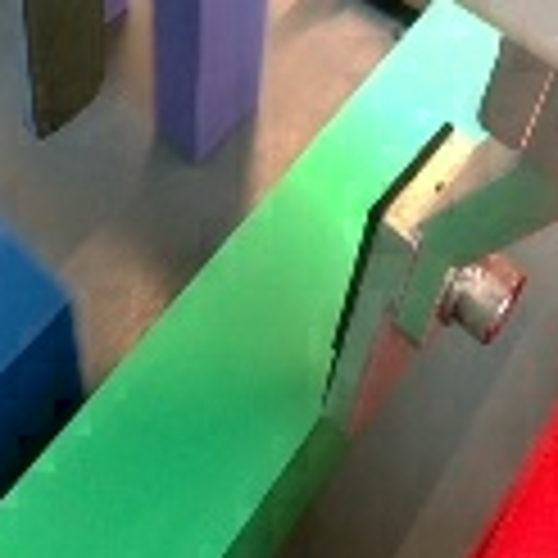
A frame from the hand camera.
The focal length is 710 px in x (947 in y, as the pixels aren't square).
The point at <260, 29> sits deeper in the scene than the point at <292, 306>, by 6.7 cm.
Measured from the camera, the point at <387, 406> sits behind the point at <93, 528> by 6.5 cm.
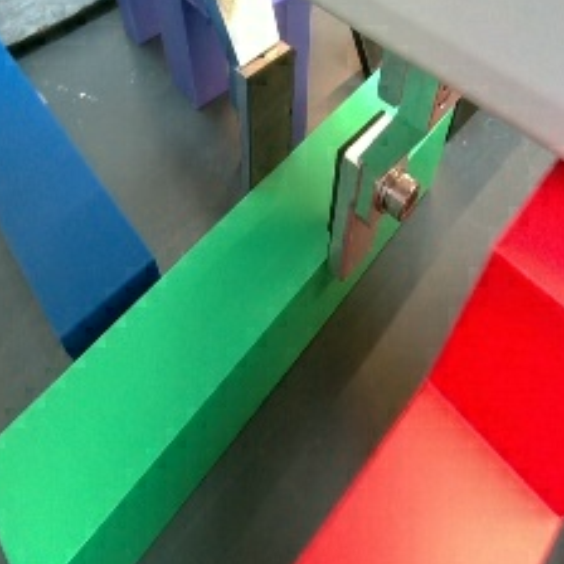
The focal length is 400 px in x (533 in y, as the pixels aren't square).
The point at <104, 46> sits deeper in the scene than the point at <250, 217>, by 11.3 cm.
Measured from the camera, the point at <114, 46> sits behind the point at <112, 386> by 14.3 cm.
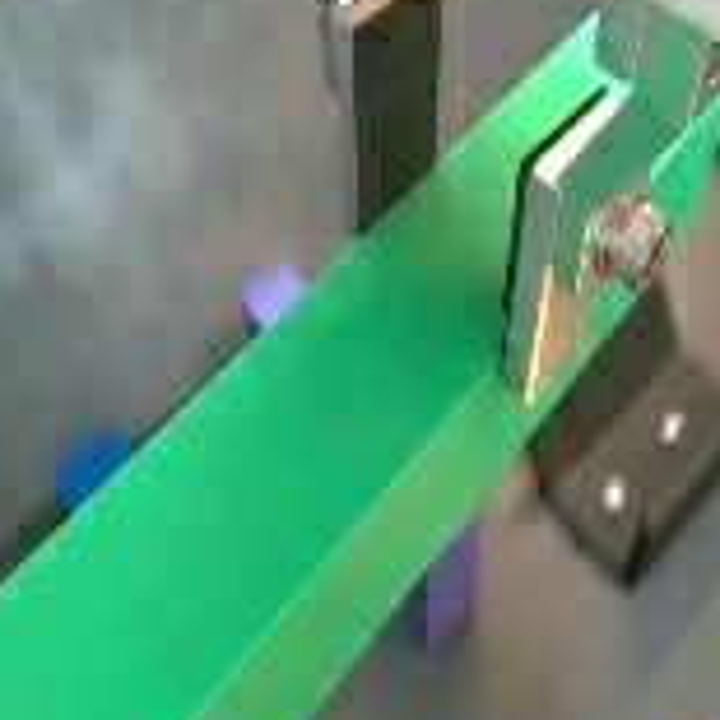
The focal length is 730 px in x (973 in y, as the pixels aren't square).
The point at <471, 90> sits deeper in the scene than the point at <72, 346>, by 10.2 cm.
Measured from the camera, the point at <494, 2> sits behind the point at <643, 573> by 18.7 cm.
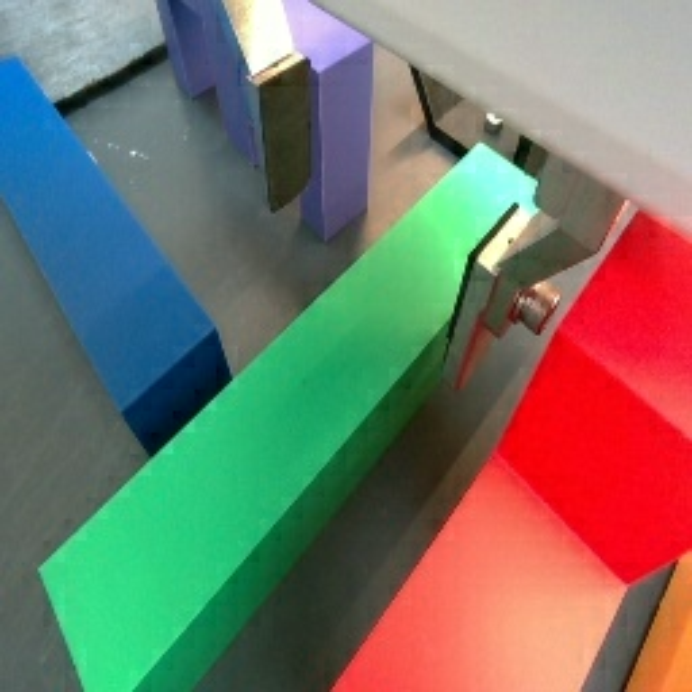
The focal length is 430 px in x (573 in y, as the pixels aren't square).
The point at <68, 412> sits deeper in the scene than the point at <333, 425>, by 4.5 cm.
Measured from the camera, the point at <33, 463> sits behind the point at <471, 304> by 4.4 cm.
